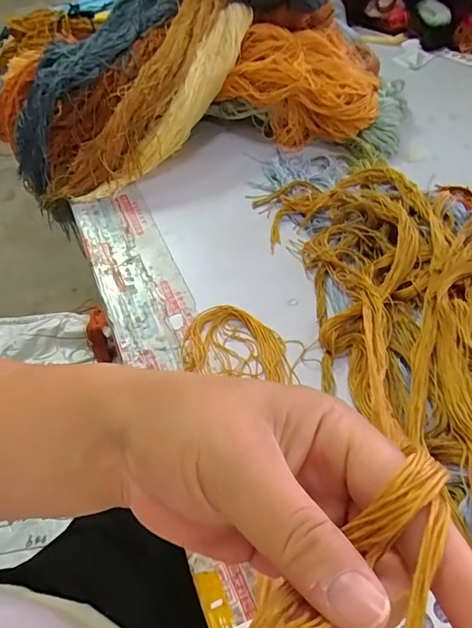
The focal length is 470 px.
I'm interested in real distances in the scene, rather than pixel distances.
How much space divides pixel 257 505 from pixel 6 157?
1872 millimetres

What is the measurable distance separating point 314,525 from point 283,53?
56.7cm

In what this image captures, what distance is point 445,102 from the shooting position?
0.65 meters

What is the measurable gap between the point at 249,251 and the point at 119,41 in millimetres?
295

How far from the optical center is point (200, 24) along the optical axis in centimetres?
54.8

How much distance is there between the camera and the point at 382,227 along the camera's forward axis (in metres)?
0.47

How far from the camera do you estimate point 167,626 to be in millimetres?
364

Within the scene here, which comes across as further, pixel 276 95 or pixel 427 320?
pixel 276 95

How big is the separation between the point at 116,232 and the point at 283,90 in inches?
10.29

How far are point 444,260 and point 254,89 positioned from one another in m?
0.31

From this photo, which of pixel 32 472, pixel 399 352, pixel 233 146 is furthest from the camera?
pixel 233 146

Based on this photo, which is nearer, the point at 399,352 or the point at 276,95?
the point at 399,352

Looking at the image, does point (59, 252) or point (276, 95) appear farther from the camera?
point (59, 252)

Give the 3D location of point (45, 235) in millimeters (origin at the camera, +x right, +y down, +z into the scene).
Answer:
(-562, -231, 1377)

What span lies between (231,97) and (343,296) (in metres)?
0.32

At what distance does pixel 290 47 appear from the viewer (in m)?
0.57

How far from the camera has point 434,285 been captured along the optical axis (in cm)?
41.3

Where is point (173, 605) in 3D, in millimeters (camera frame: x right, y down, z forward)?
(-49, 229, 367)

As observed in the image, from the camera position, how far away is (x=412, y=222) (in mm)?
448

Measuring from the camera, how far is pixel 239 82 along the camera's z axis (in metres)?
0.56

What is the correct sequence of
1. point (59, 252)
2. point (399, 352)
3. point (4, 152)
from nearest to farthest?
point (399, 352), point (59, 252), point (4, 152)

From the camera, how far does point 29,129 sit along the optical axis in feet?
1.80

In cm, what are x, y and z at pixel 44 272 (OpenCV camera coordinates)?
(-56.2, -12.3, 137.0)
